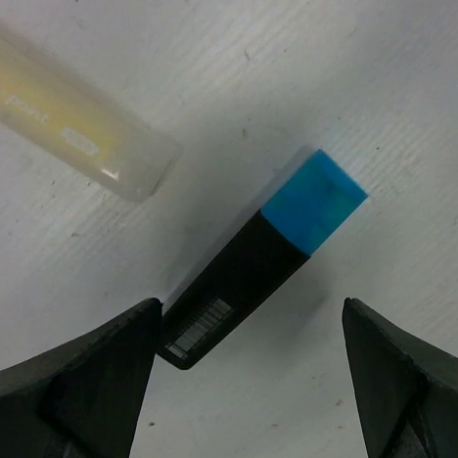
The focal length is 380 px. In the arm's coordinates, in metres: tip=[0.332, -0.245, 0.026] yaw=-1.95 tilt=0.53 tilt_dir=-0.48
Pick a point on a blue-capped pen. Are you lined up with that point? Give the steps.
Blue-capped pen: at (237, 289)
Where the gripper would land: (256, 298)
Offset right in the image ~ -0.007 m
Offset up in the image ~ 0.005 m
Image right, in the arm's axes = (cos(yaw), sin(yaw)) = (cos(-1.95), sin(-1.95)) = (-0.370, -0.929)
Image up, in the arm's axes = (-sin(yaw), cos(yaw)) = (0.929, -0.370)
Move = offset right * image right + offset up * image up = -0.007 * (-0.370, -0.929) + 0.005 * (0.929, -0.370) = (0.007, 0.005) m
Target = tip + move = (0.332, -0.245) + (0.007, 0.005) = (0.339, -0.240) m
Distance to move = sqrt(0.007**2 + 0.005**2) = 0.009 m
Lined up (within 0.02 m)? 0.009 < 0.02, so yes
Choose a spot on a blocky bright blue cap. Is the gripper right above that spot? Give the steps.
Blocky bright blue cap: at (312, 201)
Where the gripper would land: (256, 298)
Offset right in the image ~ 0.021 m
Offset up in the image ~ 0.040 m
Image right, in the arm's axes = (cos(yaw), sin(yaw)) = (cos(-1.95), sin(-1.95)) = (-0.370, -0.929)
Image up, in the arm's axes = (-sin(yaw), cos(yaw)) = (0.929, -0.370)
Move = offset right * image right + offset up * image up = 0.021 * (-0.370, -0.929) + 0.040 * (0.929, -0.370) = (0.029, -0.034) m
Target = tip + move = (0.332, -0.245) + (0.029, -0.034) = (0.361, -0.279) m
Distance to move = sqrt(0.029**2 + (-0.034)**2) = 0.045 m
Lined up (within 0.02 m)? 0.045 >= 0.02, so no
